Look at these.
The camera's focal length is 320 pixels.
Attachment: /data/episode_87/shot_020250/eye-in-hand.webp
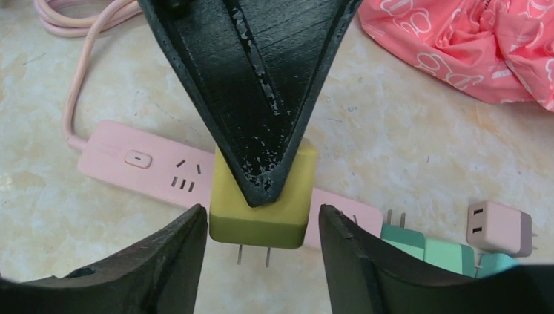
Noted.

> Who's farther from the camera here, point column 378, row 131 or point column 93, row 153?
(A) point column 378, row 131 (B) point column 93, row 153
(A) point column 378, row 131
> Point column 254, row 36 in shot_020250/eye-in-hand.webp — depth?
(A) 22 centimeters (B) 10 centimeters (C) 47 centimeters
(B) 10 centimeters
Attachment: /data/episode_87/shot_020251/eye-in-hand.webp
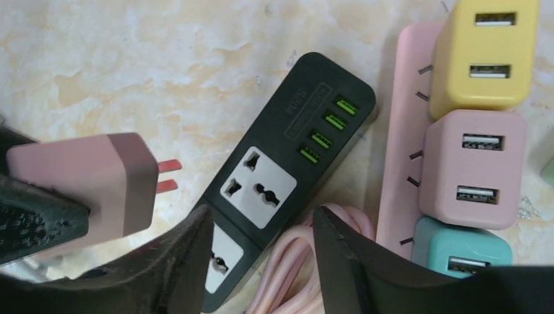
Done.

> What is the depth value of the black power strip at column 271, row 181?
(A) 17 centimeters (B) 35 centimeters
(A) 17 centimeters
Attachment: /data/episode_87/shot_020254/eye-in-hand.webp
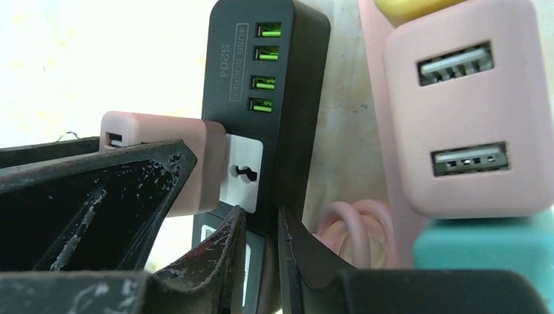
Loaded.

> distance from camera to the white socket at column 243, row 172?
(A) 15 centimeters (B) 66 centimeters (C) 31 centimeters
(A) 15 centimeters
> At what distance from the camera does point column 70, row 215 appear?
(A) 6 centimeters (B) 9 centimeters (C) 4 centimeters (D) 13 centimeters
(B) 9 centimeters
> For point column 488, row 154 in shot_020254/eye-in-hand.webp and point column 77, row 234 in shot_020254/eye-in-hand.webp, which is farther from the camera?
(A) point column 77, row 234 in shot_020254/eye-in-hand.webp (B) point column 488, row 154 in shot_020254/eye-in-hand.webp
(A) point column 77, row 234 in shot_020254/eye-in-hand.webp
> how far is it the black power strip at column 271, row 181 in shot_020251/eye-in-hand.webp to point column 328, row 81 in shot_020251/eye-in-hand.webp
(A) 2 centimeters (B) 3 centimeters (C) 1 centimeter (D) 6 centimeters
(D) 6 centimeters
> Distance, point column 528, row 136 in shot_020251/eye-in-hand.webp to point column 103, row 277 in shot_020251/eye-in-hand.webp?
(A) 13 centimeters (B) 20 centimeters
(B) 20 centimeters
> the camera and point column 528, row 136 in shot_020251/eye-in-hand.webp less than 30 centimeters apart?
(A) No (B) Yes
(B) Yes
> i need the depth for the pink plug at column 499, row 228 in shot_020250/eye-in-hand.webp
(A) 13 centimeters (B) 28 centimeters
(B) 28 centimeters
